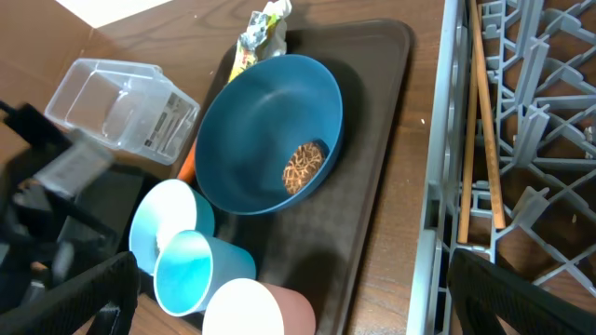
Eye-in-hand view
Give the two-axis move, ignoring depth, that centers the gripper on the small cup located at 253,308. 3.3 centimeters to the left, then 12.8 centimeters down
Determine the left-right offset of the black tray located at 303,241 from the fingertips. 0.7 centimeters to the right
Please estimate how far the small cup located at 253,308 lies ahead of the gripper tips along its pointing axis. 9.6 centimeters
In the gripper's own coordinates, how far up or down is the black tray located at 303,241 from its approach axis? 14.0 centimeters down
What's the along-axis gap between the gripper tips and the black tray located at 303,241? 19.3 centimeters
